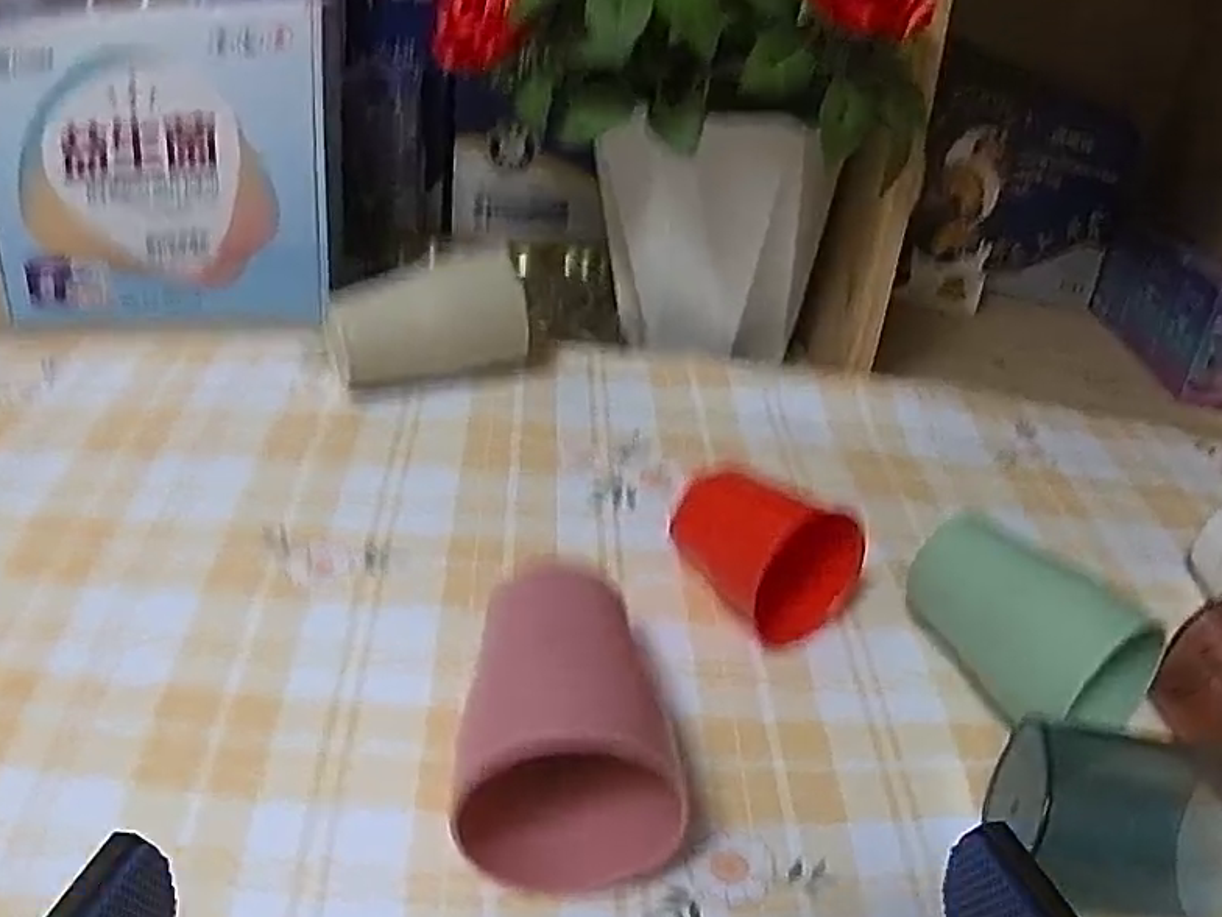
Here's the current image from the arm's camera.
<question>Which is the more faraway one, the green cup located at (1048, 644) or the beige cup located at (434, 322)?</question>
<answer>The beige cup</answer>
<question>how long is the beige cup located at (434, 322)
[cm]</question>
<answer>11.2 cm</answer>
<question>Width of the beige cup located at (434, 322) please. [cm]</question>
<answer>6.4 cm</answer>
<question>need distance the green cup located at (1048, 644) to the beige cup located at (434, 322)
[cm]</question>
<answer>35.8 cm</answer>
